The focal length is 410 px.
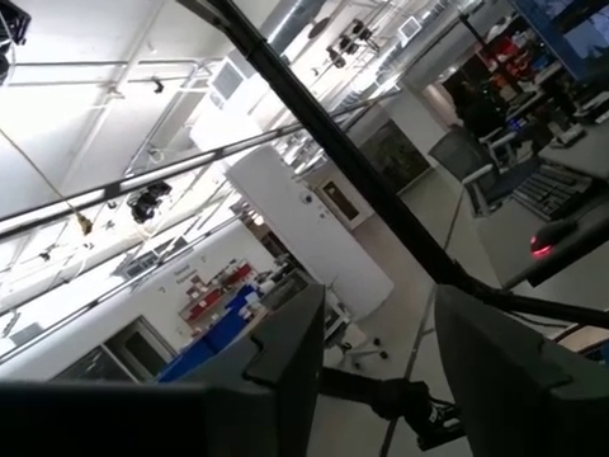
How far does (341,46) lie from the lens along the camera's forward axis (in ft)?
15.893

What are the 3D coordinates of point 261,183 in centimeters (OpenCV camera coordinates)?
(-45.1, -48.9, 453.6)

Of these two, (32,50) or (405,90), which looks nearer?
(32,50)

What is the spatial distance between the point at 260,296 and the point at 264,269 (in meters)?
1.070

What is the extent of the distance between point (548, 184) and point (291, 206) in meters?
3.423

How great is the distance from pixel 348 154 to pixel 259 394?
61.4cm

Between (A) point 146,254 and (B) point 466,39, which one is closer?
(B) point 466,39

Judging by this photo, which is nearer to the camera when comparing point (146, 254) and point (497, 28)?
point (497, 28)

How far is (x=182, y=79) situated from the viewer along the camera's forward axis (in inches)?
154.90

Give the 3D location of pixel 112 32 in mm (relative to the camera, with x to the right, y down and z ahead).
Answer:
(-1277, -1311, 2860)

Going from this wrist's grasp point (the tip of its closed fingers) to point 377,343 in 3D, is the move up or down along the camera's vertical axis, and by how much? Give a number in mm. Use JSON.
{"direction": "down", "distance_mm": 1087}

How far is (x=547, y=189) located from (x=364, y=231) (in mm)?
4026

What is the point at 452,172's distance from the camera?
3.295m

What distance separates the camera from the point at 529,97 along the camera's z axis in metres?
3.330

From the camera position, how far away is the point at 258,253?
17.046 feet

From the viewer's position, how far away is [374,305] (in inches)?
172.85

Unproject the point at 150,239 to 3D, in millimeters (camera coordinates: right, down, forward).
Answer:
(-1882, 134, 5234)

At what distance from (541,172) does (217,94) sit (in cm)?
335.6

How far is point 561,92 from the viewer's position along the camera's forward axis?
127.36 inches

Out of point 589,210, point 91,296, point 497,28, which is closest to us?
point 589,210

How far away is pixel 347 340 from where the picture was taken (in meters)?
4.002

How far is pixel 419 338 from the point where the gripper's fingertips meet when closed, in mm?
3521

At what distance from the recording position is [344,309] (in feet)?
12.953

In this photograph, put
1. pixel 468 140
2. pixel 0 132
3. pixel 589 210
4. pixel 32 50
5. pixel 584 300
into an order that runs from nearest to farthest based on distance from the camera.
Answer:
pixel 589 210, pixel 584 300, pixel 32 50, pixel 0 132, pixel 468 140

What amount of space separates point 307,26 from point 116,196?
2.138 m

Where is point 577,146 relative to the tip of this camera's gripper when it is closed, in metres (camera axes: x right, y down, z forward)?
(0.805, -0.267, 1.060)

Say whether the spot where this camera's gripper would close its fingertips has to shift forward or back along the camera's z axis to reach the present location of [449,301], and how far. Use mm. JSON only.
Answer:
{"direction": "back", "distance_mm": 18}
